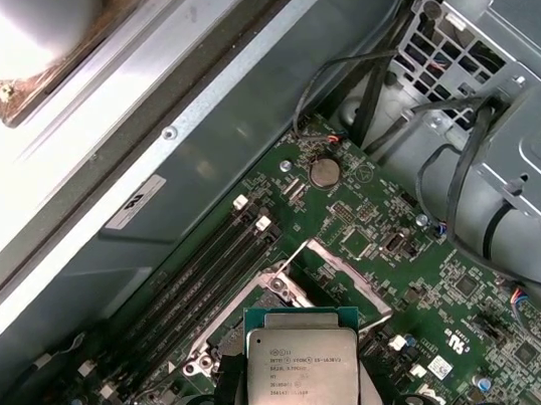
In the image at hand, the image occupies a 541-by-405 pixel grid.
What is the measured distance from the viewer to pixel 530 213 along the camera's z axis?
194 millimetres

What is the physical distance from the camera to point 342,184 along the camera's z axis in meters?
0.277

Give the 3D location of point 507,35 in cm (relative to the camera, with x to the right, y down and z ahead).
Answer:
(12.1, -8.5, 20.1)

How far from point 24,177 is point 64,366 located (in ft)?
0.477

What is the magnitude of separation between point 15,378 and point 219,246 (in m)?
0.138

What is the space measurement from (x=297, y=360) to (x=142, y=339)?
0.164 metres

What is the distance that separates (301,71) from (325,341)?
0.469ft

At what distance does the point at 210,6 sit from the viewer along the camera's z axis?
31.6 centimetres

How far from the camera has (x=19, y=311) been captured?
12.8 cm

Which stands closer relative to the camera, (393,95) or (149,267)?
(149,267)

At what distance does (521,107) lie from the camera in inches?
7.65

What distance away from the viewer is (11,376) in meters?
0.211

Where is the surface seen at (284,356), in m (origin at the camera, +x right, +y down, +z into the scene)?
(0.005, 0.057, 0.145)

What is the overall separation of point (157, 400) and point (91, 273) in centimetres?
12.1

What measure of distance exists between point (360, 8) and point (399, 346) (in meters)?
0.201

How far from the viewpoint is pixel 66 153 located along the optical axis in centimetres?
30.9

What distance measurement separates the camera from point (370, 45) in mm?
285

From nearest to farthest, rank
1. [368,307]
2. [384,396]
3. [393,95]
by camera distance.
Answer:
[384,396] < [368,307] < [393,95]

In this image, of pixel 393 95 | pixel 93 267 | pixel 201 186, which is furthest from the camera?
pixel 393 95

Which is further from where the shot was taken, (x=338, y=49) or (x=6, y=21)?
(x=6, y=21)

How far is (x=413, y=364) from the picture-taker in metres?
0.253

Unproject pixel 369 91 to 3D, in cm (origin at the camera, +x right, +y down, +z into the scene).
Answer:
(7.2, -8.0, 29.0)

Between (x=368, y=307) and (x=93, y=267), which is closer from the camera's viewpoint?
(x=93, y=267)
